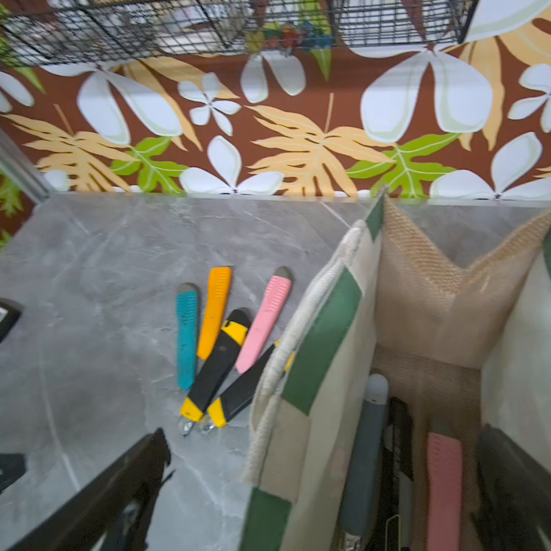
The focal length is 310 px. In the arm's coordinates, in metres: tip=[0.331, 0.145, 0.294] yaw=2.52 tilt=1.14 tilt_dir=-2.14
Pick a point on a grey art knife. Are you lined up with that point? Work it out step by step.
Grey art knife: pixel (364, 452)
Where the gripper would land if lowered straight down: (347, 513)
Offset right in the picture ≈ 0.020 m
Offset up in the picture ≈ 0.049 m
Picture right, in the arm's axes = (cos(yaw), sin(yaw)) = (cos(2.52), sin(2.52)) = (-0.813, 0.582)
Picture up, in the arm's axes = (-sin(yaw), cos(yaw)) = (-0.582, -0.813)
Move = offset right · picture right + offset up · picture up = 0.020 · (-0.813, 0.582) + 0.049 · (-0.582, -0.813) = (-0.045, -0.028) m
New position = tip + move = (0.331, 0.145) + (-0.045, -0.028) = (0.286, 0.117) m
Length of the move = √((-0.045)² + (-0.028)²) = 0.053 m
Lined up (within 0.02 m)? 0.053 ≥ 0.02, so no
